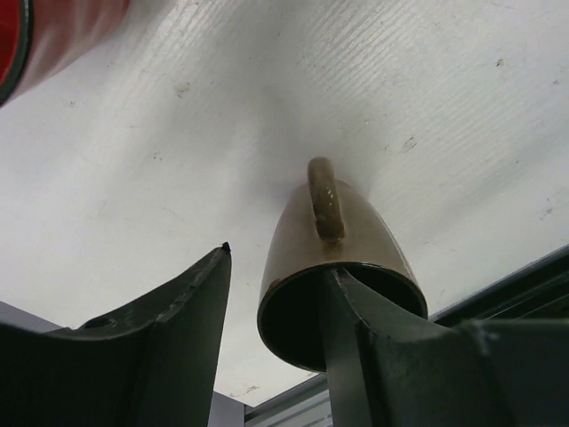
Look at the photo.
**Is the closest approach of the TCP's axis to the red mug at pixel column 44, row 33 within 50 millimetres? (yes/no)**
No.

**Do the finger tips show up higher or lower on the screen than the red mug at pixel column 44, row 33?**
Lower.

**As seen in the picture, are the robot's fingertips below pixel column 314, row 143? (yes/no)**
Yes.

